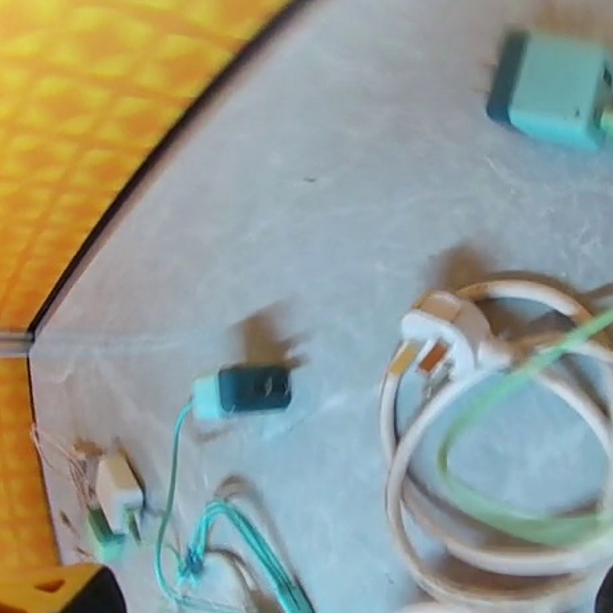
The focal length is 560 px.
required lateral move for the plug at pixel (552,82): right
gripper line to the plug at pixel (552,82), vertical (wrist cam): 73mm up
